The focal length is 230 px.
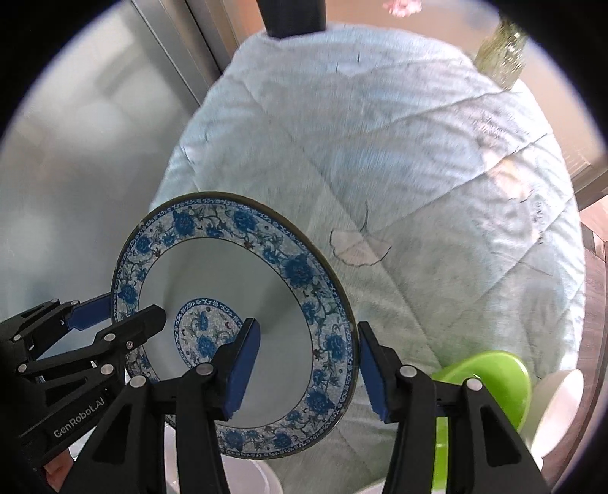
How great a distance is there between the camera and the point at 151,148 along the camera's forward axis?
1.551 feet

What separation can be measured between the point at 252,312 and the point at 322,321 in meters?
0.04

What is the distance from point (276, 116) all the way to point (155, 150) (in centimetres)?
50.0

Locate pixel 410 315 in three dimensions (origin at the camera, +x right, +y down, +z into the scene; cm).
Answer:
(7.9, 4.2, 16.2)

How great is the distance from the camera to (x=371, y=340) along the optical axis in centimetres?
9.7

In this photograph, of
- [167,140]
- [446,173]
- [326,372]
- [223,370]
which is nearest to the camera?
[223,370]

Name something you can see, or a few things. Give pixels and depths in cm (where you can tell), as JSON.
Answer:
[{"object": "white bowl", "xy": [559, 407]}, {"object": "green bowl", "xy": [490, 380]}, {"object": "table", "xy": [418, 151], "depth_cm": 18.8}]

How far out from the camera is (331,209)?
0.19 m

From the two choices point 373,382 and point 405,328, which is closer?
point 373,382

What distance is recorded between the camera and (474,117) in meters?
0.19

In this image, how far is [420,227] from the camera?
0.17 meters

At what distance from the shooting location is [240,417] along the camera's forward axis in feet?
0.40

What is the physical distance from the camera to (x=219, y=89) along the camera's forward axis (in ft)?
0.80

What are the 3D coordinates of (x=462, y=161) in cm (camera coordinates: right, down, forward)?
(15.7, -10.0, 18.0)

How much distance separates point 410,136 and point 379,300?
0.16 m

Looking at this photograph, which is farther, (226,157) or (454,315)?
(226,157)

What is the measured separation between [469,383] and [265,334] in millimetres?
106

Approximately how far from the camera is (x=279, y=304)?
126 millimetres
